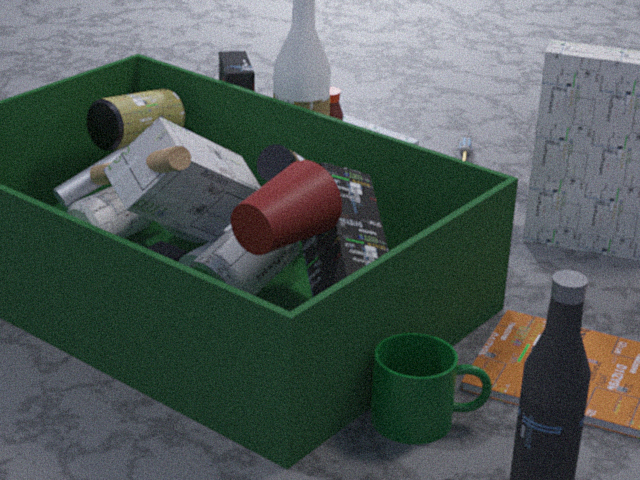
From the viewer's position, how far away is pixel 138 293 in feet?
4.183

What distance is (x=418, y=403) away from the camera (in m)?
1.245

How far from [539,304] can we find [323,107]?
39.5 centimetres

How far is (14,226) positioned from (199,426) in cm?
30.1

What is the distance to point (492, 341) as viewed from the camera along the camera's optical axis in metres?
1.422

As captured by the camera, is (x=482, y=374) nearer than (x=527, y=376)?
No

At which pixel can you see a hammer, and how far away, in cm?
[97,176], 155.0 cm

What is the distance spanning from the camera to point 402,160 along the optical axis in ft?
4.967

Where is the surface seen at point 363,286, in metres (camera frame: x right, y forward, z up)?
(0.042, 1.231, -0.045)

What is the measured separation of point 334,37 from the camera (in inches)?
92.86

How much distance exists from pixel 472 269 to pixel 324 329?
0.271 m

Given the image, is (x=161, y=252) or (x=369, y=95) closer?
(x=161, y=252)

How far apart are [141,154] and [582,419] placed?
544 millimetres

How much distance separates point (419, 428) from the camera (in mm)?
1259

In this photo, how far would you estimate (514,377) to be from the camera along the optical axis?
4.462ft

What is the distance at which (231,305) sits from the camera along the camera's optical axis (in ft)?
3.912

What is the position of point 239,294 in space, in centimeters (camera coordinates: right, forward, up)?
(-7.4, 118.1, -5.0)

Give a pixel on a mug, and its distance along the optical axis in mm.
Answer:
[419, 398], 1242 mm
